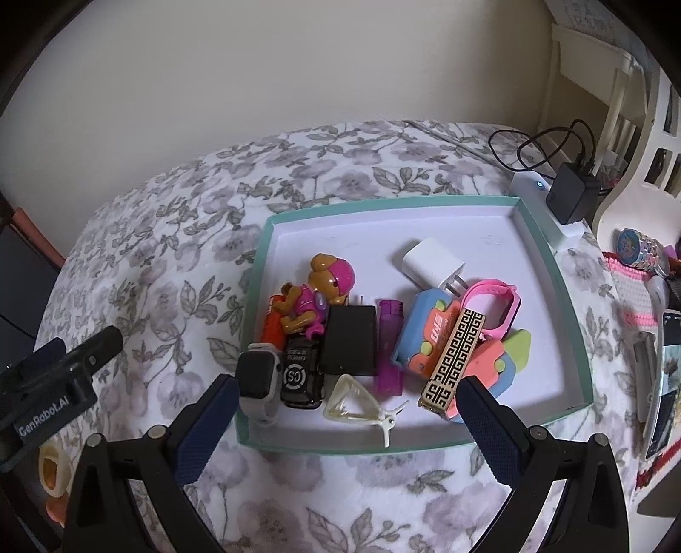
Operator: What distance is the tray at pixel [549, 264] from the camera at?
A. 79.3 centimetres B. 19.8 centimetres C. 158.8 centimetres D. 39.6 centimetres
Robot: B
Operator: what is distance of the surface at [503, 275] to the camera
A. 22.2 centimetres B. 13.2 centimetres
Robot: A
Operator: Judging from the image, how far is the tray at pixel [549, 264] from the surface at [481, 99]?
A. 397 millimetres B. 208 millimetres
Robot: A
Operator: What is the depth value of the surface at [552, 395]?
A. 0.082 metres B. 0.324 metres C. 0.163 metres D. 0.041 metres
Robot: C
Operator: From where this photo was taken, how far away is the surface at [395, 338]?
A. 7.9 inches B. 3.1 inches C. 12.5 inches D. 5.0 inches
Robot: A
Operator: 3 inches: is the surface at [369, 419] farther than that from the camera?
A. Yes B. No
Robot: A
